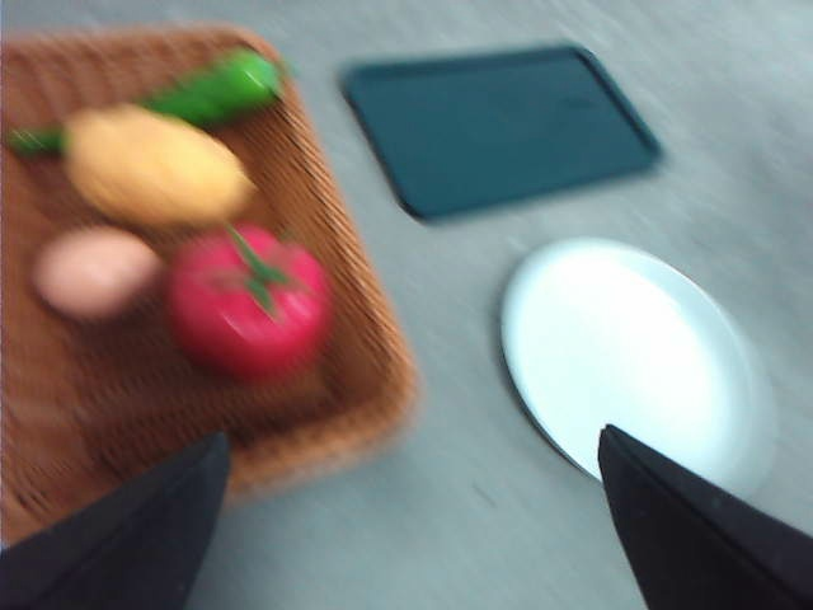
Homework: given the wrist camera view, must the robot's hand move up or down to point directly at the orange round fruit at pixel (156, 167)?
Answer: Up, as the camera sees it.
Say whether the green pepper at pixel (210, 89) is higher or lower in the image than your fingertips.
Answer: The green pepper at pixel (210, 89) is higher in the image.
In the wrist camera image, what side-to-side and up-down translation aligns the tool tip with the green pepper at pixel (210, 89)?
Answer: Correction is 130 millimeters to the left and 71 millimeters up.
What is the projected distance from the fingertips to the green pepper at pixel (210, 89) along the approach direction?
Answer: Approx. 282 millimeters.
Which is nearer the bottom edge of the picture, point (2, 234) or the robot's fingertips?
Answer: The robot's fingertips are nearer the bottom of the picture than point (2, 234).
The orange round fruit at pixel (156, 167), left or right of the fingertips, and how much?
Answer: Looks like 144 millimeters to the left.
